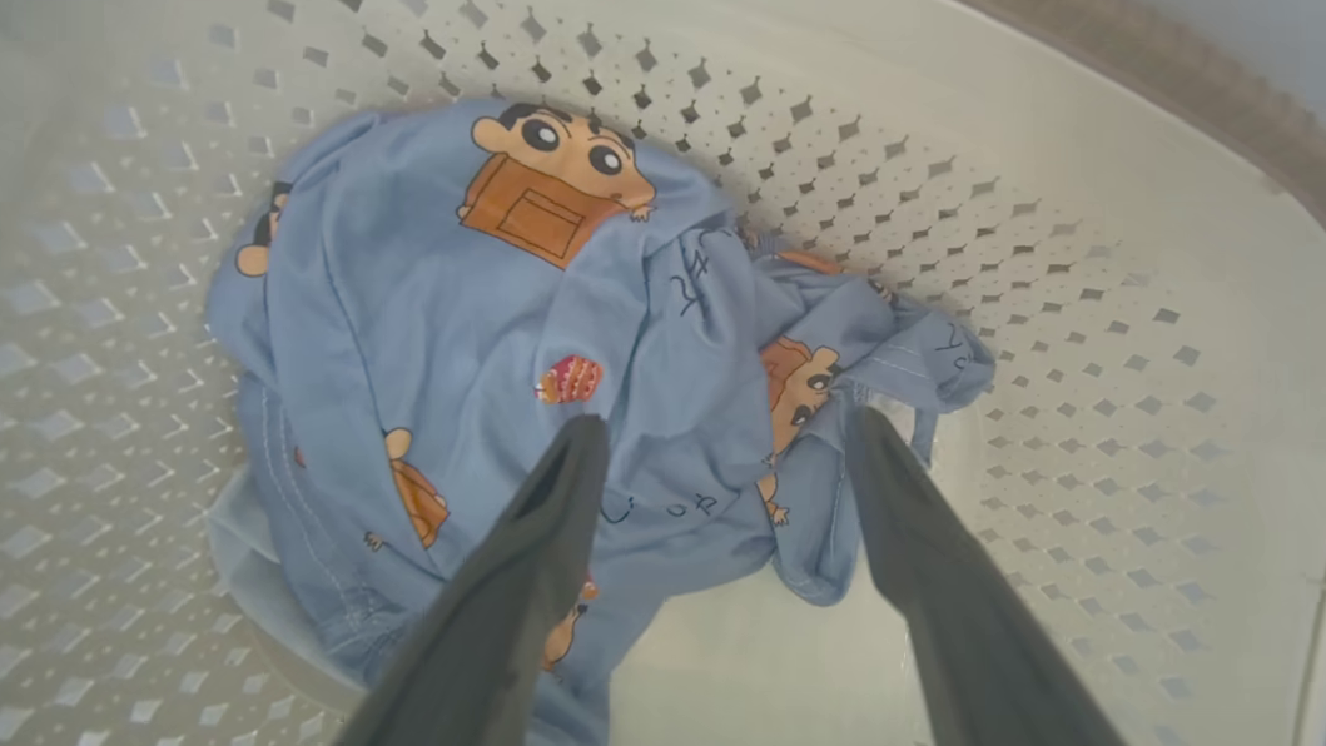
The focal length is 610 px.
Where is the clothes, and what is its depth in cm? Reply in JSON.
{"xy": [445, 308], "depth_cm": 16.1}
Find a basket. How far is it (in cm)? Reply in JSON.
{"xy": [1069, 244], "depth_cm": 15.1}
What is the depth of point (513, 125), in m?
0.15
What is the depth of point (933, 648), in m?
0.07
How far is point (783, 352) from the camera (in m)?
0.18
